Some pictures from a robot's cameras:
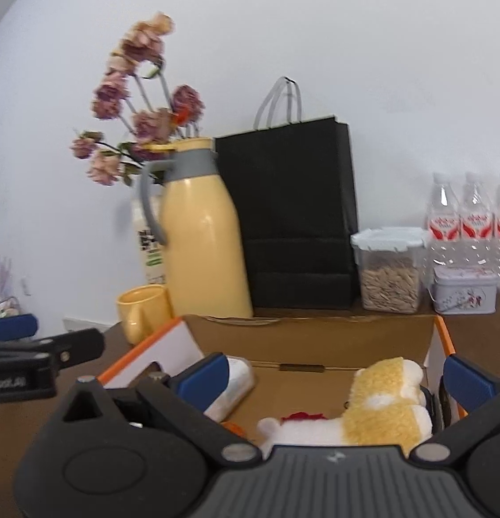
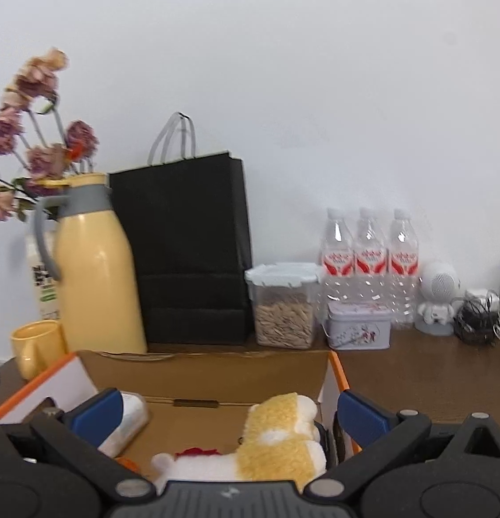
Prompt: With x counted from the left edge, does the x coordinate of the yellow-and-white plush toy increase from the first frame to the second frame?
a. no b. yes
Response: a. no

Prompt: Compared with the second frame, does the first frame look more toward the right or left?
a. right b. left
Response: b. left

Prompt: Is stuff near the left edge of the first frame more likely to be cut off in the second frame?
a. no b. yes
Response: b. yes

